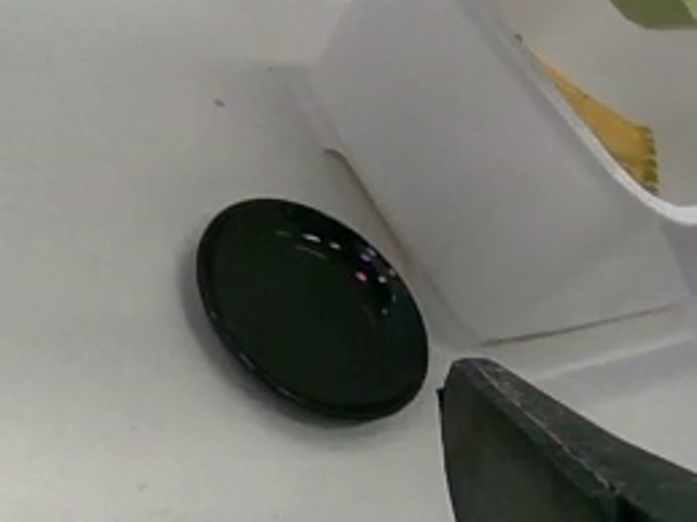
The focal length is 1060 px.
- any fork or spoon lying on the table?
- No, none in view.
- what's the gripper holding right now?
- It doesn't appear to be holding anything.
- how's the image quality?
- Soft and a bit grainy.
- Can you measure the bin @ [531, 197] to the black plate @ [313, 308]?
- 0.134 m
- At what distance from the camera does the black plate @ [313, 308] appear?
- 0.608 m
